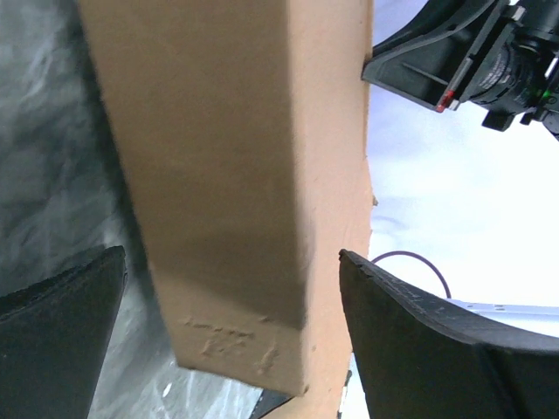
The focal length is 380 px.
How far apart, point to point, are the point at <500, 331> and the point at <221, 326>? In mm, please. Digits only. 107
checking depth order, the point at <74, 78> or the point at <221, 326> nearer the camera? point at <74, 78>
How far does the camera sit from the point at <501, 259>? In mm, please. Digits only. 700
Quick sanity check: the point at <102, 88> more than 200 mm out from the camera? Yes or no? No
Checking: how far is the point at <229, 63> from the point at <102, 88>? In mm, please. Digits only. 44
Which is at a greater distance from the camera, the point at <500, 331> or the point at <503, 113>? point at <503, 113>
